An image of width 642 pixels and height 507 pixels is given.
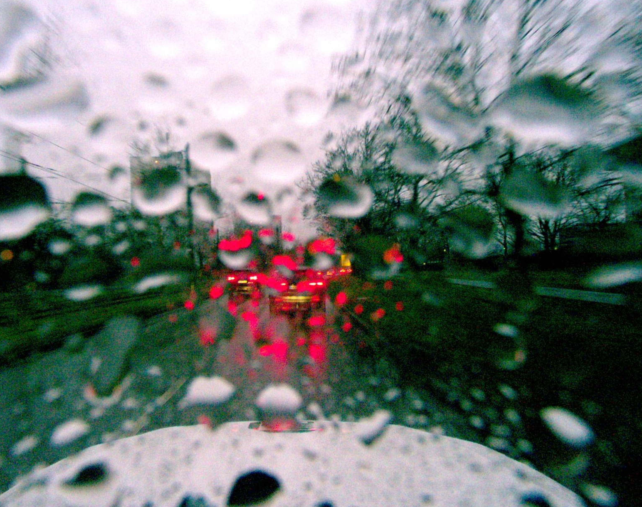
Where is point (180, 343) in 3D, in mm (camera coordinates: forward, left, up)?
(7909, 2914, -1828)

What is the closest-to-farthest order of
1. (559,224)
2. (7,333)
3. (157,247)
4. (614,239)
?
(7,333), (157,247), (614,239), (559,224)

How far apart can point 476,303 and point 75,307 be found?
1554 cm

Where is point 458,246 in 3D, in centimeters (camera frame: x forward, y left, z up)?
(7929, -2498, 128)

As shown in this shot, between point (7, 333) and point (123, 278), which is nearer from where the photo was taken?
point (7, 333)

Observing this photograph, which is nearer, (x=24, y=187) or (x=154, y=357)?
(x=154, y=357)

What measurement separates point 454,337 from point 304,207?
23627 mm

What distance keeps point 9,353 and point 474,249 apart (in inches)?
2542

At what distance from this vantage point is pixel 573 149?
402 inches

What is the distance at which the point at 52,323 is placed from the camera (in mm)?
10300

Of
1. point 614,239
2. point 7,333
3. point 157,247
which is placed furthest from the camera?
point 614,239

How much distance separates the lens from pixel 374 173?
13.0 meters

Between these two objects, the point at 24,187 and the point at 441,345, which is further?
the point at 24,187

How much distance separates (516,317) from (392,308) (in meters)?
3.44

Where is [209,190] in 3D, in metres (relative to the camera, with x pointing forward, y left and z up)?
(28.17, 8.13, 4.41)

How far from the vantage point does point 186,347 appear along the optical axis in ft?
24.9

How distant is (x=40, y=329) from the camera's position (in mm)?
8471

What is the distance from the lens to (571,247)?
1691 inches

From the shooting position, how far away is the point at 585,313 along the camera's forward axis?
1014 cm

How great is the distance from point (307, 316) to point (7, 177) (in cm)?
841

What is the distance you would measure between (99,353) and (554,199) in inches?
727

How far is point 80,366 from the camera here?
6013 mm

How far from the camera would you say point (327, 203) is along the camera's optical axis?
103ft
